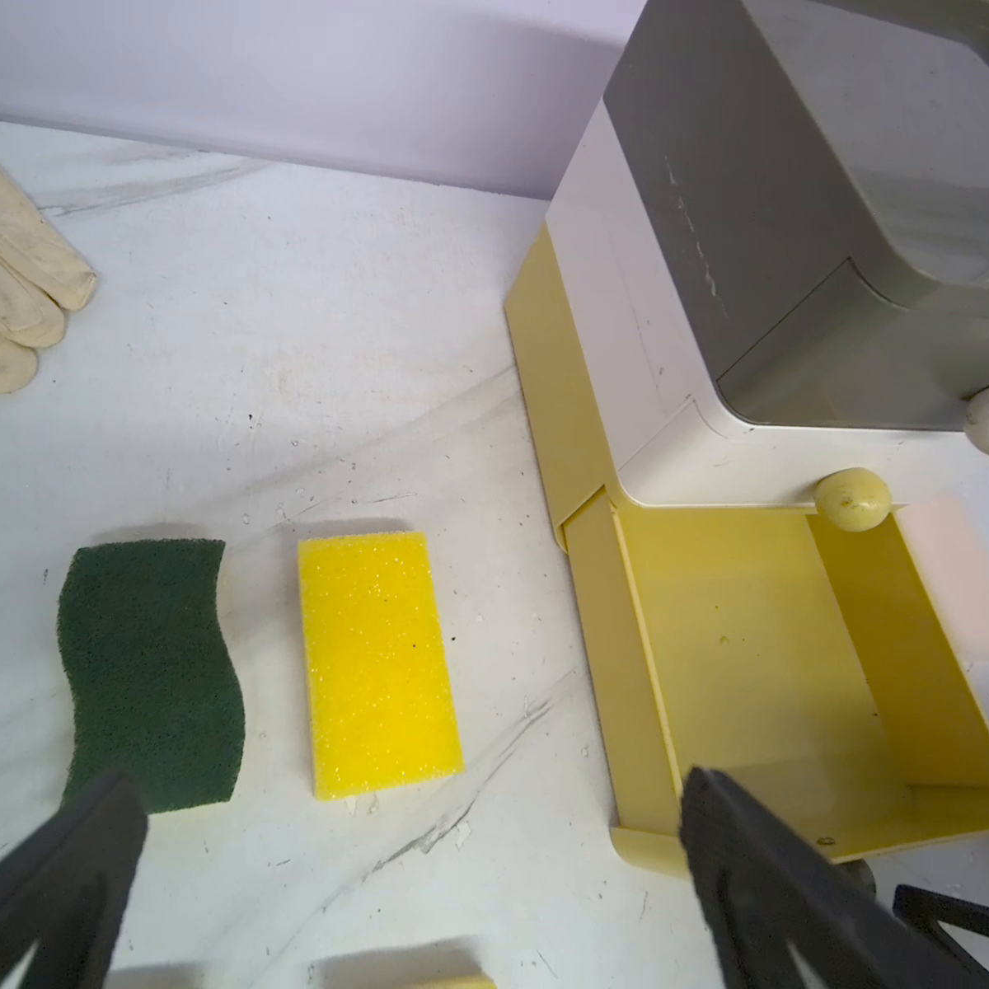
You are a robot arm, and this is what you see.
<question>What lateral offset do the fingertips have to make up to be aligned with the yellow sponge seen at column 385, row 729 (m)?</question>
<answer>left by 0.016 meters</answer>
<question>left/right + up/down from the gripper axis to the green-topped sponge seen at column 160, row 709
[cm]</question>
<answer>left by 11.1 centimeters; down by 10.1 centimeters</answer>
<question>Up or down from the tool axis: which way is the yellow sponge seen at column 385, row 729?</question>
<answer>down</answer>
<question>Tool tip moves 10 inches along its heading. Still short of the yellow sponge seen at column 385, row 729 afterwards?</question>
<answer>no</answer>
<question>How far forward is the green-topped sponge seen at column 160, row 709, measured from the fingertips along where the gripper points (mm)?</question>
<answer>111 millimeters</answer>
